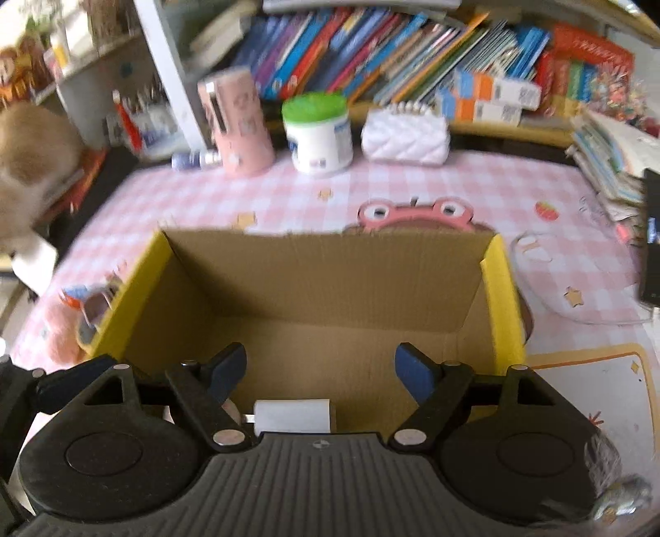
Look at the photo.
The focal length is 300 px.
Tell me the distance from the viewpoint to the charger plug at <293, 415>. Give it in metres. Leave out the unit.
0.186
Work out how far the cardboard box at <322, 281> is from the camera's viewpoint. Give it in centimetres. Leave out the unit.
22.6
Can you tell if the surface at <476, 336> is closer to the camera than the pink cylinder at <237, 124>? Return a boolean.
true
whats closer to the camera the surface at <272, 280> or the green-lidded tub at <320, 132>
surface at <272, 280>
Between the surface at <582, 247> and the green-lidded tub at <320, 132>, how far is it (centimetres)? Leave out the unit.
37.7
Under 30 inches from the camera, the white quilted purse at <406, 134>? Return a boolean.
true
